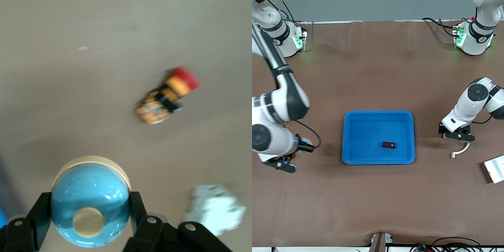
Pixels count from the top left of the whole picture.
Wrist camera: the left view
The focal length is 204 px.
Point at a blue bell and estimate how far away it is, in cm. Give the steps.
Location: (90, 206)
Endpoints: (51, 201), (129, 203)
Size in pixels = √((129 − 51)² + (203 − 201)²) = 78 px
True size ≈ 5.5 cm
Depth = focal length × true size / size in pixels = 204 × 5.5 / 78 = 14.4 cm
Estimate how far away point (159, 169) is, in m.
0.325
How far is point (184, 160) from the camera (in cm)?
32.4
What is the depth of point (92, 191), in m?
0.135
